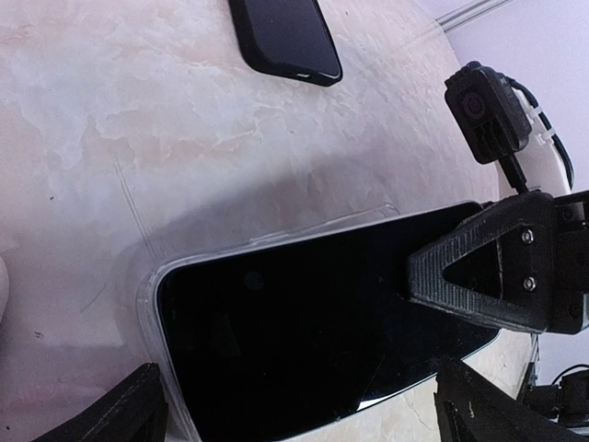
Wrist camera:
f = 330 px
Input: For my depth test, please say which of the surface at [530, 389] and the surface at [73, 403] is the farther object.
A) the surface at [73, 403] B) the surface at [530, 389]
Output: B) the surface at [530, 389]
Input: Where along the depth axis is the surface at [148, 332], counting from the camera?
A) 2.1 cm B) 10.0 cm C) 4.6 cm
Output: B) 10.0 cm
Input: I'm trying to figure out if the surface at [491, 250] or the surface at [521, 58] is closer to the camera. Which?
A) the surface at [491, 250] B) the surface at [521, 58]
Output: A) the surface at [491, 250]
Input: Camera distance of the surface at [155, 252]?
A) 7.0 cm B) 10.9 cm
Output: B) 10.9 cm
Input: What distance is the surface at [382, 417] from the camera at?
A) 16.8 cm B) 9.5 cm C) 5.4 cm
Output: A) 16.8 cm
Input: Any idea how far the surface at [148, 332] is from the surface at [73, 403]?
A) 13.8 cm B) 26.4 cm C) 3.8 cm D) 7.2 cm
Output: C) 3.8 cm
